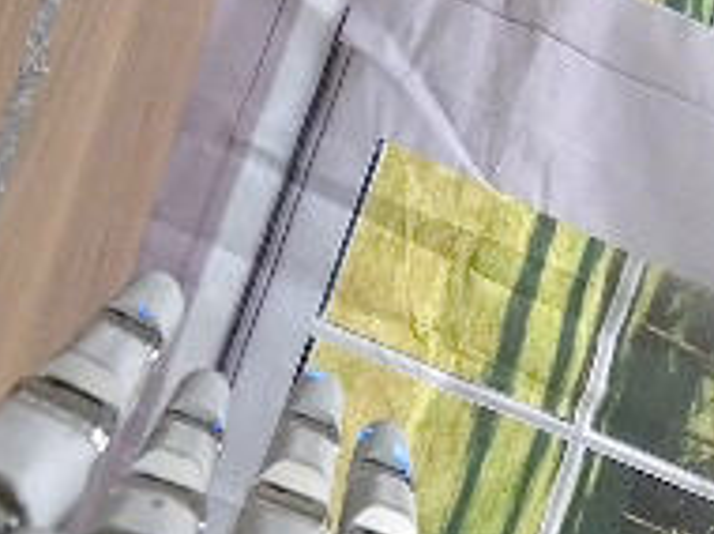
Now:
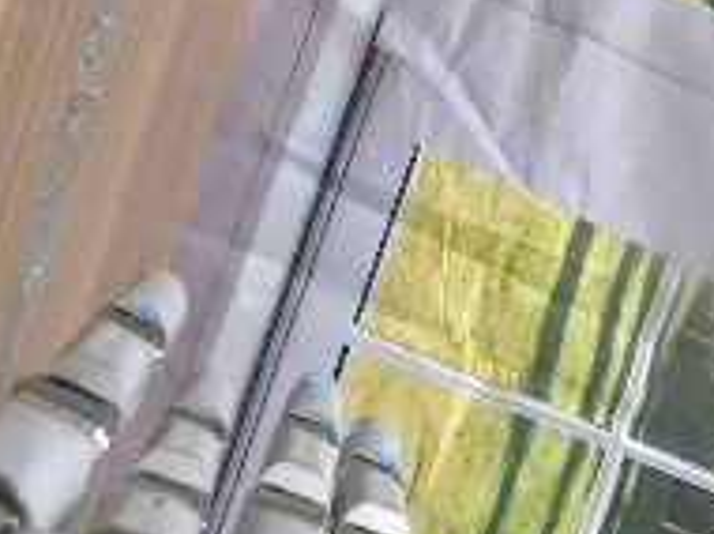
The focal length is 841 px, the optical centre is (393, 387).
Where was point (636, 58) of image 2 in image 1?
[596, 56]
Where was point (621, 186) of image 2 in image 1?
[582, 181]
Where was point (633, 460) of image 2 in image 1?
[595, 452]
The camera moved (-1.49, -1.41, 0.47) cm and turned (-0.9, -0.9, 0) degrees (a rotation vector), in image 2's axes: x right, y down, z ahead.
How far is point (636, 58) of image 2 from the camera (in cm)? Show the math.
In image 1: (596, 56)
Lens distortion: small, but non-square pixels can throw off triangulation
Depth ~ 56.0 cm
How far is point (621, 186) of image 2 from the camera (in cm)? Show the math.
In image 1: (582, 181)
Lens distortion: small, but non-square pixels can throw off triangulation
Depth ~ 56.7 cm
